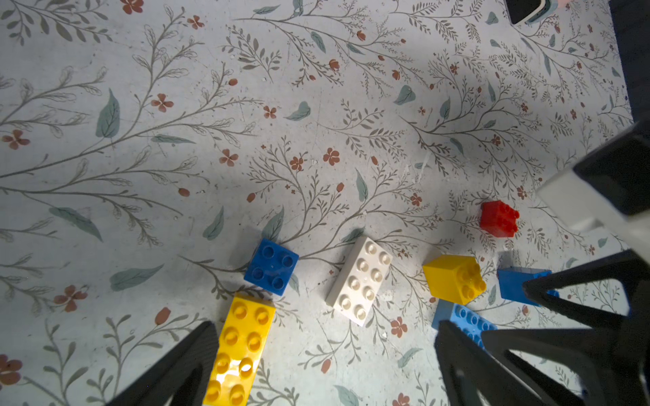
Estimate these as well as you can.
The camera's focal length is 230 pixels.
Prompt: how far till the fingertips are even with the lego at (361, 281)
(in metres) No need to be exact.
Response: approximately 0.08 m

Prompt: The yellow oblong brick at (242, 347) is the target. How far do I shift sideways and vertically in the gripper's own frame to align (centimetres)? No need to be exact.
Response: left: 6 cm; down: 7 cm

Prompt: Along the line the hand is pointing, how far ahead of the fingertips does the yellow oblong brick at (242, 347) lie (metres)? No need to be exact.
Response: approximately 0.04 m

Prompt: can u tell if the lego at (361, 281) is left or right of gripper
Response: right

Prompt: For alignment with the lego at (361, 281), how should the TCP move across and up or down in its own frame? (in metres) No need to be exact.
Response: right: 0.03 m; down: 0.06 m

